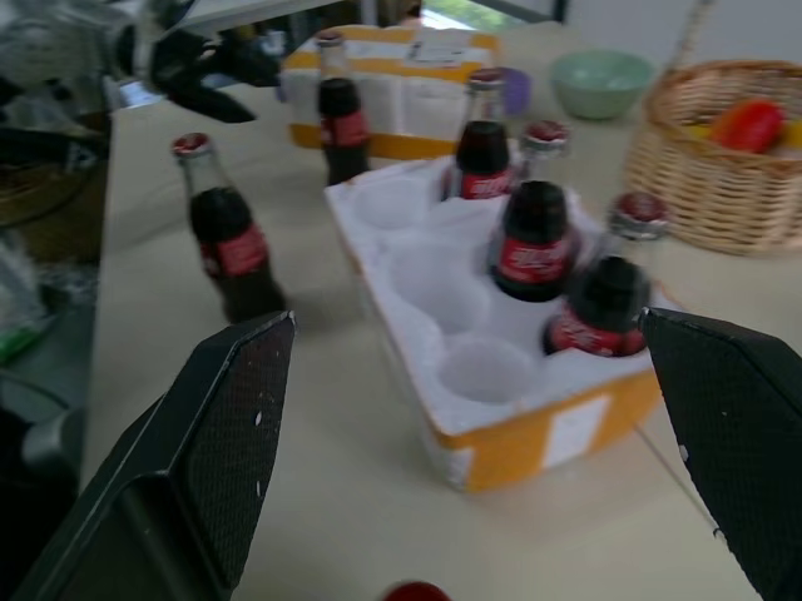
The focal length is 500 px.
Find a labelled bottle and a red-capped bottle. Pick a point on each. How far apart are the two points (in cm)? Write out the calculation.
Labelled bottle: at (343, 128), depth ≈ 48.6 cm
Red-capped bottle: at (535, 243), depth ≈ 32.3 cm
Gap in the image plane ≈ 19.4 cm
Depth gap = 48.6 - 32.3 = 16.3 cm
Distance = √(gap in the image plane² + depth gap²) = √(19.4² + 16.3²) = 25.3 cm
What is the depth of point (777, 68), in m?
0.526
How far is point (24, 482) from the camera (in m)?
0.463
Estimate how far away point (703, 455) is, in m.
0.081
